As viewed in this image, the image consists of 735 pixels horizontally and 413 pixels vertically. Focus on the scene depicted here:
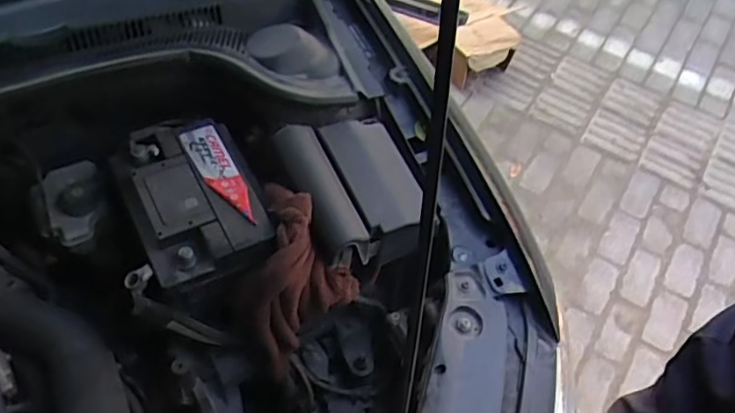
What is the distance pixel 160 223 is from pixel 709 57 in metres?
2.214

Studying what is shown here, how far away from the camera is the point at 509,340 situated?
79.9 centimetres

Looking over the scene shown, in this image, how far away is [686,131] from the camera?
205.1 centimetres

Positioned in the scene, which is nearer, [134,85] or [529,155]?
[134,85]

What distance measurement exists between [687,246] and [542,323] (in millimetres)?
1207

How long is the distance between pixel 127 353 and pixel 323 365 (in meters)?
0.284

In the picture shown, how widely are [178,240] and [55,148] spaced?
295 millimetres

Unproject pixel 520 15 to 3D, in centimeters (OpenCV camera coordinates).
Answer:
(53.2, -66.7, 214.4)

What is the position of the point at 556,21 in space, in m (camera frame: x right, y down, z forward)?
(0.688, -0.675, 2.241)

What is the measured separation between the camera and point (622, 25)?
2.306 meters

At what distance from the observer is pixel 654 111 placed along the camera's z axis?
2075mm

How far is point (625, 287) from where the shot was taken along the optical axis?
1.703m

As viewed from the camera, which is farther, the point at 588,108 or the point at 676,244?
the point at 588,108

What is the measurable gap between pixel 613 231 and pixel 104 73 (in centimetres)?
148.6

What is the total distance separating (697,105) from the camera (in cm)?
212.1

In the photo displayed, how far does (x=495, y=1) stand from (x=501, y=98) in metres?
0.366

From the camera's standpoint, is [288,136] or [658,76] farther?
[658,76]

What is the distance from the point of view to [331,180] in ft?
2.673

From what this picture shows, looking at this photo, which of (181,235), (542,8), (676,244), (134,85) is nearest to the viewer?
(181,235)

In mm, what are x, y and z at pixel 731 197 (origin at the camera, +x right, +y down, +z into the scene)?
(1130, -29, 1911)

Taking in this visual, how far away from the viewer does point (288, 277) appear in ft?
2.476

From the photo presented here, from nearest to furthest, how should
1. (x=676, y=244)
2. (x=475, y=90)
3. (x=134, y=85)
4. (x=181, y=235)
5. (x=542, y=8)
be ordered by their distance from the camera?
(x=181, y=235)
(x=134, y=85)
(x=676, y=244)
(x=475, y=90)
(x=542, y=8)

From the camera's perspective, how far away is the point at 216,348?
84.7 cm
